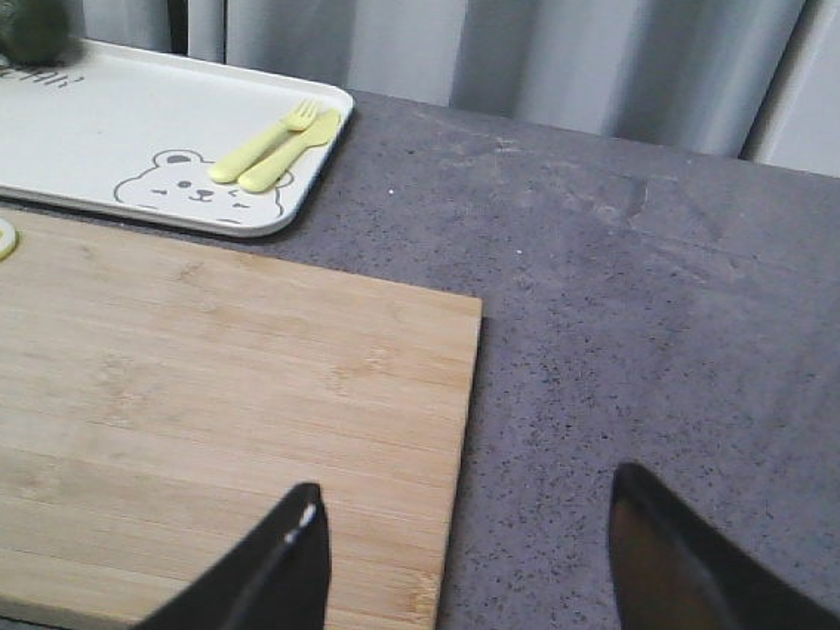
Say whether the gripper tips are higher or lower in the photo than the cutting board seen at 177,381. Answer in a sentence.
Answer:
The gripper tips are lower in the photo.
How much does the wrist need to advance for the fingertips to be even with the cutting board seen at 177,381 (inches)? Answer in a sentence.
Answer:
For the fingertips to be even with the cutting board seen at 177,381, the arm must advance 9 inches.
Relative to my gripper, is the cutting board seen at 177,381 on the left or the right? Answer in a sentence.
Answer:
Horizontally, the cutting board seen at 177,381 is offset from the gripper to the left.
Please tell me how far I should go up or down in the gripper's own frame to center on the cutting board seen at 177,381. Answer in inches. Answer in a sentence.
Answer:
In gripper coordinates, the vertical correction needed to align with the cutting board seen at 177,381 is 3 inches down.
